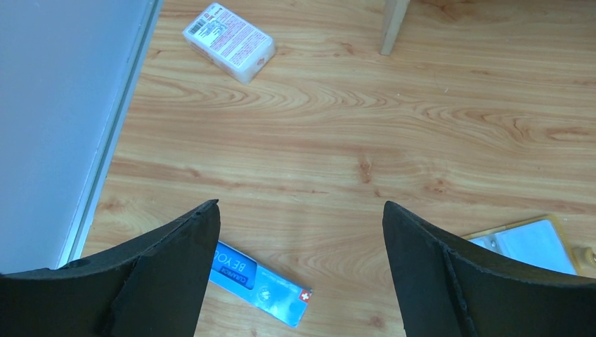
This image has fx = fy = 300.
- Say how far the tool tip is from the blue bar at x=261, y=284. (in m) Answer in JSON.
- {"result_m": 0.189}
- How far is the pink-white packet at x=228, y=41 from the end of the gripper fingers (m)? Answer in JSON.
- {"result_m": 0.330}
